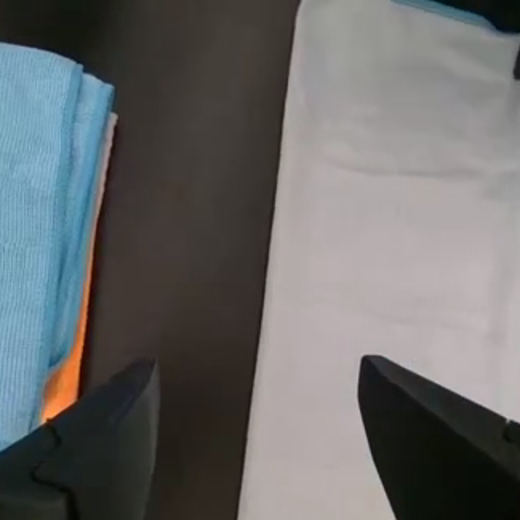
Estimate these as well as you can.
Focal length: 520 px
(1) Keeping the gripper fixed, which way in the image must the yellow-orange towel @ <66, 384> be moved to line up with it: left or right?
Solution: right
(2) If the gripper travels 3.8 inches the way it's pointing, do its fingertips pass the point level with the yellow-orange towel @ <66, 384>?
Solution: no
